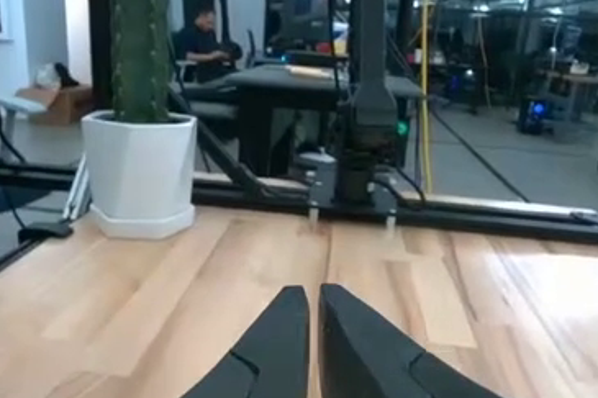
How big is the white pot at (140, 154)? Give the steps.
Actual size ≈ 13.8 cm
Opposite edges: (138, 125), (138, 238)
Apparent size = 238 - 125 = 113 px
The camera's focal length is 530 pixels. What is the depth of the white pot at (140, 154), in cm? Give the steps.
Distance from the camera = focal length · actual size / apparent size = 530 · 13.8 / 113 = 64.7 cm
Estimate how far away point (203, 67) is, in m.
5.213
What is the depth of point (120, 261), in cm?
58.5
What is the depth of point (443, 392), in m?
0.063
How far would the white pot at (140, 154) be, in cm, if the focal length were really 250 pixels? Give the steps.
Distance from the camera = focal length · actual size / apparent size = 250 · 13.8 / 113 = 30.5 cm
